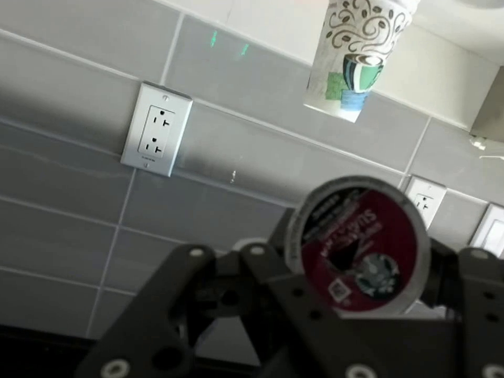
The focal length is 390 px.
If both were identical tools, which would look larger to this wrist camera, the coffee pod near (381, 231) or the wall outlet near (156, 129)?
the coffee pod

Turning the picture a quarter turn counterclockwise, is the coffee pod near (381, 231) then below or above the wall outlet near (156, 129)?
above

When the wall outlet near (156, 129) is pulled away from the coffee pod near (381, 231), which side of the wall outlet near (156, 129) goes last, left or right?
right

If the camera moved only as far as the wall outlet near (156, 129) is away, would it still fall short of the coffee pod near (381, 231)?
no

